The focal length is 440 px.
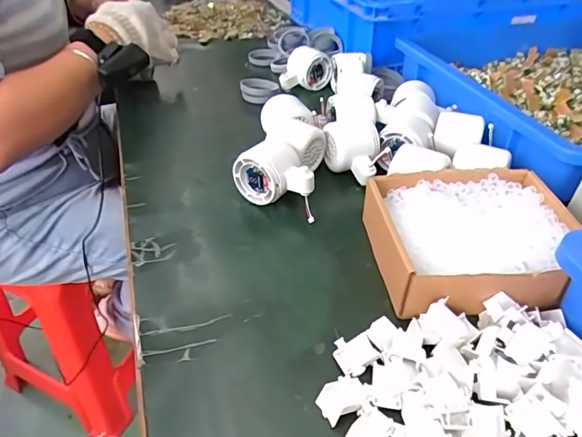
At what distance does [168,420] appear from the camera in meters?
0.28

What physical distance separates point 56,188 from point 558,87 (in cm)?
76.1

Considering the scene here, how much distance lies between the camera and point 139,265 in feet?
1.30

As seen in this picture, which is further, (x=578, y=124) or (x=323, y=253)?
(x=578, y=124)

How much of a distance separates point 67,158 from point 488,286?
63.8cm

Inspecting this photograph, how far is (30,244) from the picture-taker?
0.65 m

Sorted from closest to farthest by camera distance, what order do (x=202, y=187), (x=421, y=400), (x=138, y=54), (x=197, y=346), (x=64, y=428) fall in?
(x=421, y=400) → (x=197, y=346) → (x=202, y=187) → (x=138, y=54) → (x=64, y=428)

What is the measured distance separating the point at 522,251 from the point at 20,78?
1.823 ft

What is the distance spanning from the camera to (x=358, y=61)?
65.2cm

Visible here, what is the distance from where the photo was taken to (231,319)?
0.35 meters

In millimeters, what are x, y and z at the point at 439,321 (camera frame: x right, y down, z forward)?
(114, 79, 335)

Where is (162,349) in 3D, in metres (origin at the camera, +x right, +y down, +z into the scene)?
(-0.095, 0.096, 0.322)

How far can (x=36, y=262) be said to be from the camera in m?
0.67

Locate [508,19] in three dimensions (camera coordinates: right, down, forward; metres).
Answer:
(0.381, -0.348, 0.768)

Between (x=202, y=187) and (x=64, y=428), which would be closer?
(x=202, y=187)

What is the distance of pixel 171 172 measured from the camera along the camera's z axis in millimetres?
497

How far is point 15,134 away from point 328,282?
38.1 centimetres

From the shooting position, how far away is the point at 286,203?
467 mm

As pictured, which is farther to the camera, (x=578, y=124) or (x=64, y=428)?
(x=64, y=428)

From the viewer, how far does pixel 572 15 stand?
32.10 inches

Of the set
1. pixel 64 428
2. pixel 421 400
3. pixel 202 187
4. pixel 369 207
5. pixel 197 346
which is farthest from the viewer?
pixel 64 428

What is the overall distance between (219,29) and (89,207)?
467mm

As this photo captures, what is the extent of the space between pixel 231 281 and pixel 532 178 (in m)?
0.31
